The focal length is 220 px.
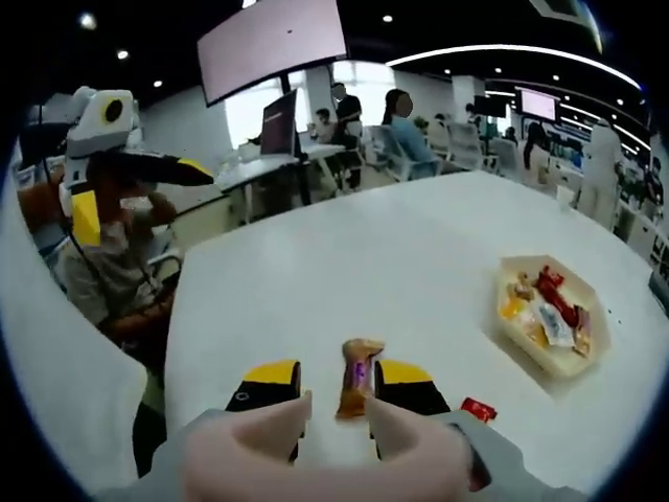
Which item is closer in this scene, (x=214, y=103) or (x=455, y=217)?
(x=455, y=217)

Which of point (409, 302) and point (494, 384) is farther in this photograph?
point (409, 302)

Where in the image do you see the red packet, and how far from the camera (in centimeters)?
(479, 410), 12.3 centimeters

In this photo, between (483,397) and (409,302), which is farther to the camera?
(409,302)

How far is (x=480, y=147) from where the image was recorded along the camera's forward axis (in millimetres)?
1682

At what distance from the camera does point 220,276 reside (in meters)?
0.35

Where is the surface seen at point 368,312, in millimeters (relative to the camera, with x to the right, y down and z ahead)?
(35, 63, 255)

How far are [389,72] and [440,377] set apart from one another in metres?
5.98

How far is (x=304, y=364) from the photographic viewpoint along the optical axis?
20.5 centimetres

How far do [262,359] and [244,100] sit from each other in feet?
14.76

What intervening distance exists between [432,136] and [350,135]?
58.12 inches

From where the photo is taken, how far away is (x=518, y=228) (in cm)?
37.5

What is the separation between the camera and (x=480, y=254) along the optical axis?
1.044 ft

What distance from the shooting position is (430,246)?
356 millimetres

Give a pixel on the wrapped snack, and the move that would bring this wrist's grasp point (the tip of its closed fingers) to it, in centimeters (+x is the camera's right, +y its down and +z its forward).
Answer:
(359, 379), offset (0.6, 4.5, 3.7)

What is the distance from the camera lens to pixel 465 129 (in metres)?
1.76

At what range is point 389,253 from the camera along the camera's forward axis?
1.150 feet

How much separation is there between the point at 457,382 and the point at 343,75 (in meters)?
5.37

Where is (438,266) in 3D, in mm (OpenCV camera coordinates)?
(150, 11, 309)
